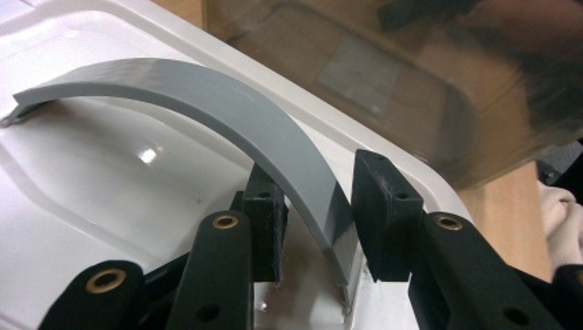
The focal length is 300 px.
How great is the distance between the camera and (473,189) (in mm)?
188

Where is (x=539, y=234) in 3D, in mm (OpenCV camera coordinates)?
(153, 43, 183)

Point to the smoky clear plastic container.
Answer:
[358,73]

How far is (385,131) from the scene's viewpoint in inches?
7.63

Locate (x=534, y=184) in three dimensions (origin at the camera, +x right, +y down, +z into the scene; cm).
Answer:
(17.1, 1.4, 20.8)

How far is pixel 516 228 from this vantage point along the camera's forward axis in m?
0.179

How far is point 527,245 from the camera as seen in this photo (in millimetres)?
174

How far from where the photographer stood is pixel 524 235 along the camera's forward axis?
17.8cm

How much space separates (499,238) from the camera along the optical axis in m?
0.171

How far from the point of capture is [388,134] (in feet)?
0.637

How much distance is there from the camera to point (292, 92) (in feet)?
0.604
